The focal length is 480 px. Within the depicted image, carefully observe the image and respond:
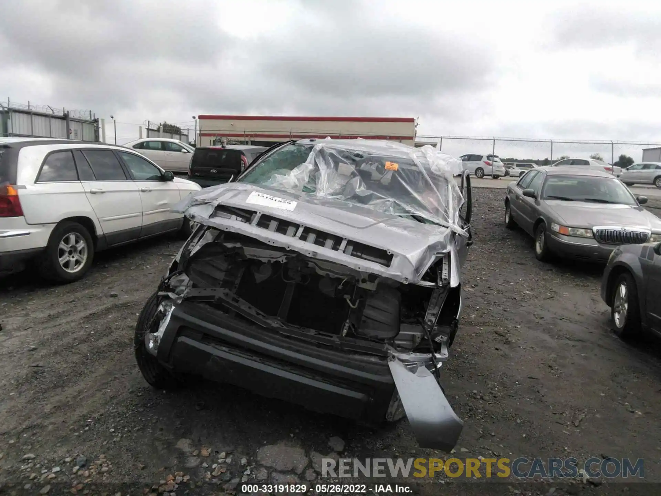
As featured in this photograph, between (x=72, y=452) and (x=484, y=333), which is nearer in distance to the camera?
(x=72, y=452)

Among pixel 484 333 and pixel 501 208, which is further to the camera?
pixel 501 208

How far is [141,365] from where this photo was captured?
3.15m

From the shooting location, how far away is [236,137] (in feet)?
91.8

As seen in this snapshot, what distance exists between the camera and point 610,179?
841 centimetres

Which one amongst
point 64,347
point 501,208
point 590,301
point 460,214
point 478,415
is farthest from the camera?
point 501,208

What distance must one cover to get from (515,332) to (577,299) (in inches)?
71.0

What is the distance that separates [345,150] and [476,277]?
11.5 feet

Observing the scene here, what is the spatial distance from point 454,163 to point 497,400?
2.23 m

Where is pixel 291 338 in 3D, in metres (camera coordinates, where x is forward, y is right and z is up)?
(2.82, -0.23, -0.53)

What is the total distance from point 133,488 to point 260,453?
685mm

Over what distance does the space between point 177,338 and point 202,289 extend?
0.36 m

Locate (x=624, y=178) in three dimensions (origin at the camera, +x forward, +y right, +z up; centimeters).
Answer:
(2630, 1618, 383)

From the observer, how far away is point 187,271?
3170 mm

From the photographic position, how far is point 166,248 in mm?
7500

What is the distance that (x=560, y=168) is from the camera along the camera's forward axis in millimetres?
9094

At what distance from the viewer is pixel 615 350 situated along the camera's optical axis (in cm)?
461

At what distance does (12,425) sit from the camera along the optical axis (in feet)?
9.56

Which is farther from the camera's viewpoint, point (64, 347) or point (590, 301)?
point (590, 301)

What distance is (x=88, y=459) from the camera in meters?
2.64

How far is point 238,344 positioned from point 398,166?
2.35 metres

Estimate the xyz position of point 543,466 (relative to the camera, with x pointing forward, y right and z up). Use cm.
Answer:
(285, 127, -131)

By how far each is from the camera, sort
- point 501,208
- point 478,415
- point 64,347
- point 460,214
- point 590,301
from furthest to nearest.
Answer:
point 501,208 > point 590,301 > point 460,214 > point 64,347 > point 478,415
